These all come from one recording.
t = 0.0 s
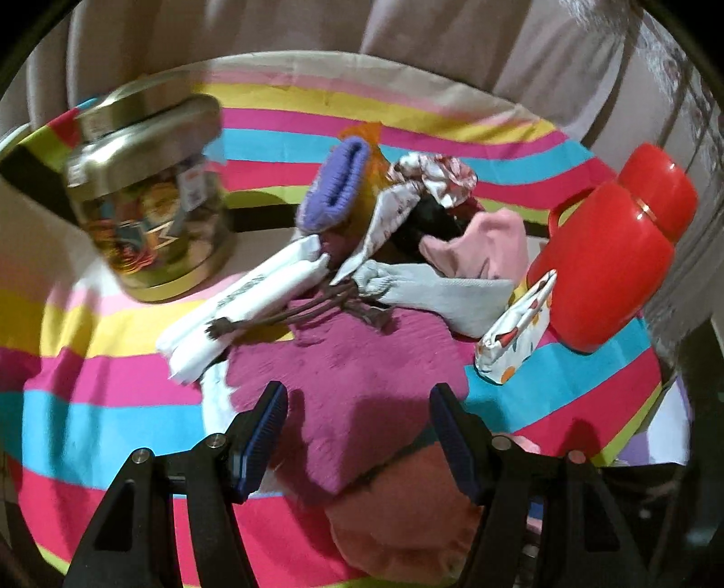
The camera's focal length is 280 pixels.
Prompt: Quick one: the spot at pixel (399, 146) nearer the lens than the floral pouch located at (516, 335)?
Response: no

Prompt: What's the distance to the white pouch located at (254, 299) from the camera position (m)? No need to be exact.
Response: 0.16

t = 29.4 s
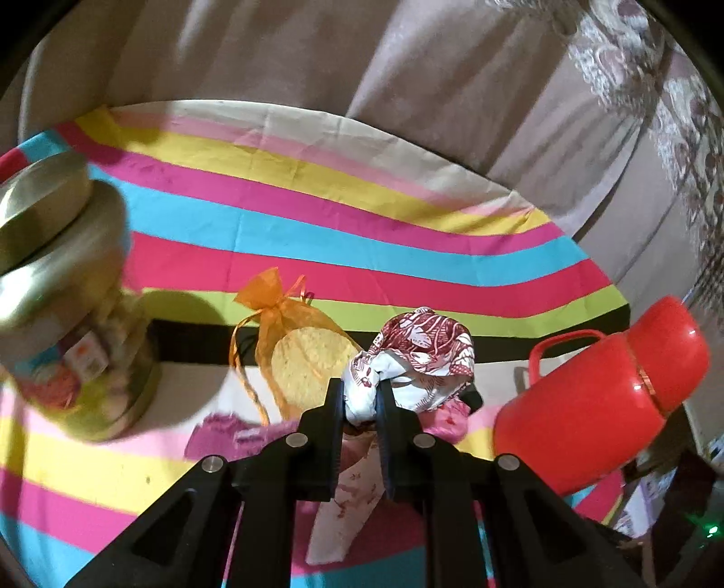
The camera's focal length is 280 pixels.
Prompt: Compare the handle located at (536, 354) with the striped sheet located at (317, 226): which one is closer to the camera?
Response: handle

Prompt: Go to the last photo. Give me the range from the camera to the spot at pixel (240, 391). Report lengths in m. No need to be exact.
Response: 0.20

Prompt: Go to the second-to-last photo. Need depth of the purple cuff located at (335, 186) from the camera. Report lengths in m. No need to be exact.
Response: 0.16

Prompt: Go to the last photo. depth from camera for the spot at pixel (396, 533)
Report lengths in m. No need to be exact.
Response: 0.16

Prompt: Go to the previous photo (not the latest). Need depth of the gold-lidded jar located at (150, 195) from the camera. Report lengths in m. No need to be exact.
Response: 0.13

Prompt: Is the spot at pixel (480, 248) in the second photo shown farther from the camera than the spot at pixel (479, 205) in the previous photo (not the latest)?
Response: yes

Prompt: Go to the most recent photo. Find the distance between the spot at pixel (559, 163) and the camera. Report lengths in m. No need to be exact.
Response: 0.37

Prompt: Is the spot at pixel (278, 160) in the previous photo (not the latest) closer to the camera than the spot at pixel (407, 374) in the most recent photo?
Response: no

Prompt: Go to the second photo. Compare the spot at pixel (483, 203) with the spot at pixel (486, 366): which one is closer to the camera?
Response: spot at pixel (486, 366)

